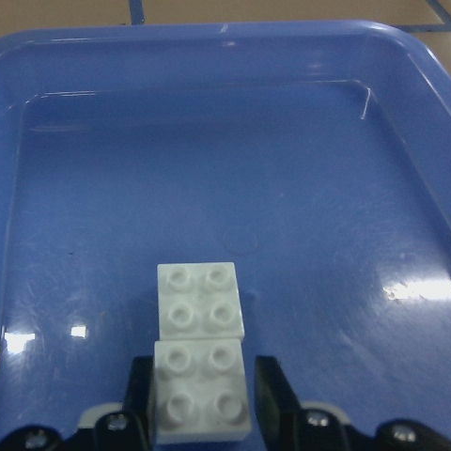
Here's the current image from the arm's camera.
Compared with the fingertips, the block at <198, 293> sits off to the side by 0.1 centimeters to the left.
In the end effector's frame, the blue tray at <296, 152>'s up/down displacement from the approach line is 8.9 centimeters up.
In the gripper's camera frame, the direction toward the block at <198, 293> is up.
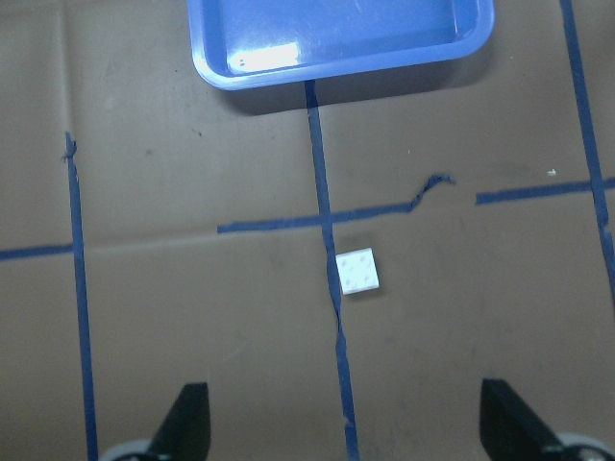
Compared with the fingertips, the blue tray at <251, 43> sits off to the side by 6.9 centimeters to the left.
In the end effector's frame, the blue tray at <251, 43>'s up/down displacement from the approach line is 20.6 centimeters up.
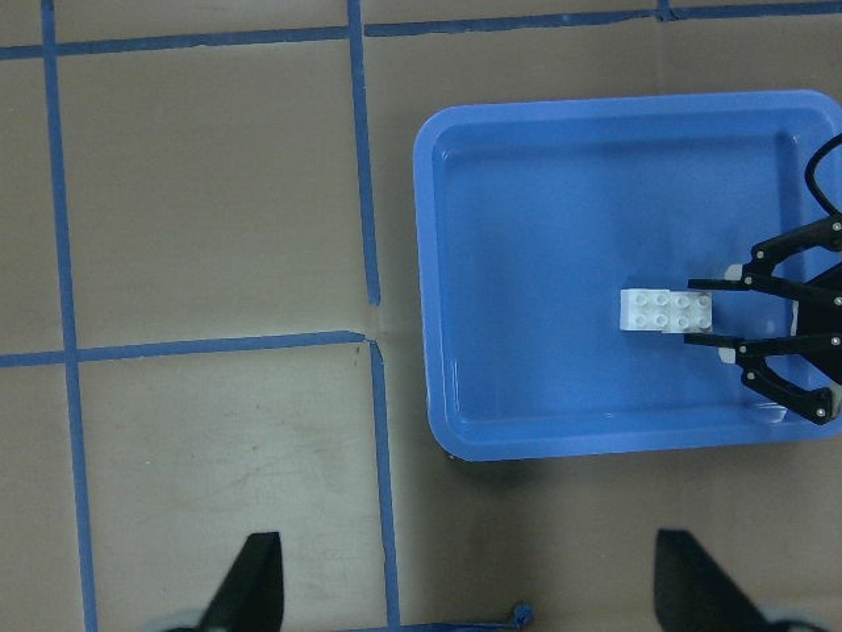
Compared with the fingertips, the blue tray at <557, 204> sits off to the side by 9.1 centimeters to the right.
In the end effector's frame, the blue tray at <557, 204>'s up/down displacement from the approach line is 11.1 centimeters up.
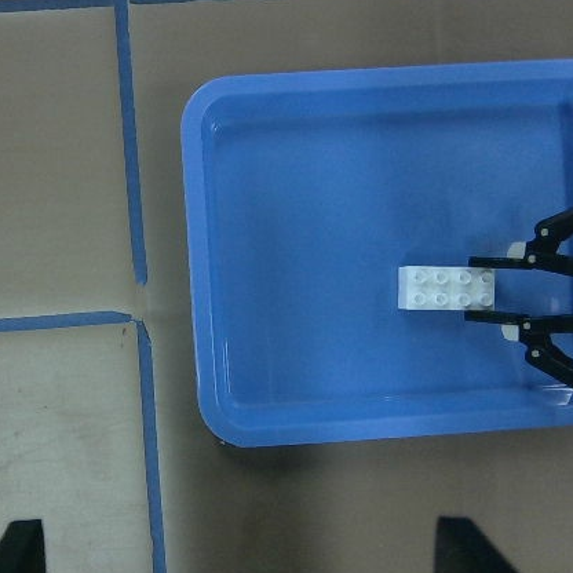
Compared with the fingertips, the blue tray at <329, 179> sits off to the side by 8.9 centimeters to the right.
In the end effector's frame, the blue tray at <329, 179>'s up/down displacement from the approach line is 10.9 centimeters up.
